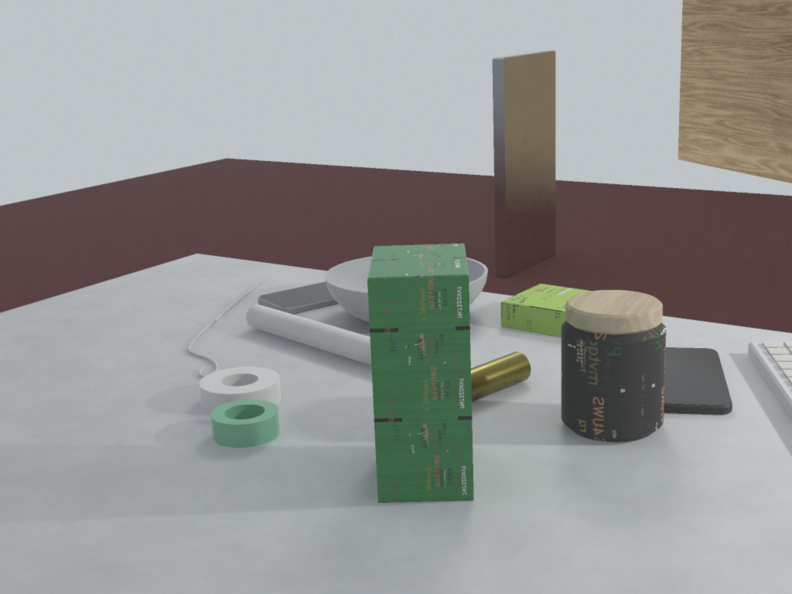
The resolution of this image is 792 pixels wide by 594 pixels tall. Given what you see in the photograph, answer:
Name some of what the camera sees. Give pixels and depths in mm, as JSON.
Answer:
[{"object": "box", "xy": [421, 372], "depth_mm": 708}]

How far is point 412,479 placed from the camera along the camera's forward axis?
0.729 meters

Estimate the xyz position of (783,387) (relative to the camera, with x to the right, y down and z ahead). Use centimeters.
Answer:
(31.0, 7.3, 87.3)

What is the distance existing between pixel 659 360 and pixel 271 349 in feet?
1.337

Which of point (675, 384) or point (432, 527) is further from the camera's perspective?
point (675, 384)

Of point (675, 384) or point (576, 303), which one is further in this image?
point (675, 384)

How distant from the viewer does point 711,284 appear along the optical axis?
3780mm

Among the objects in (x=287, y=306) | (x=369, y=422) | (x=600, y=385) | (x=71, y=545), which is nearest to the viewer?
(x=71, y=545)

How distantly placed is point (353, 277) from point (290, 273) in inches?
7.23

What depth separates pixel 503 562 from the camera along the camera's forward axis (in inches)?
25.67

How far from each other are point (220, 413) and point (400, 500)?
19.1 centimetres

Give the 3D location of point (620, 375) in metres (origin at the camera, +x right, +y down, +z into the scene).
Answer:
(0.164, 0.057, 0.796)

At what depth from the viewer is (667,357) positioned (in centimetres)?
97.1

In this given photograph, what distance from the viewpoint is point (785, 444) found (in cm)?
80.1

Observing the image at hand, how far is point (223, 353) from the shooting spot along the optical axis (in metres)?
1.058

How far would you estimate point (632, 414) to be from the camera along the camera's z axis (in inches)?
31.69

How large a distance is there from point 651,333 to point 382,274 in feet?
0.735

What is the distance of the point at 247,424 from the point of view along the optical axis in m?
0.830
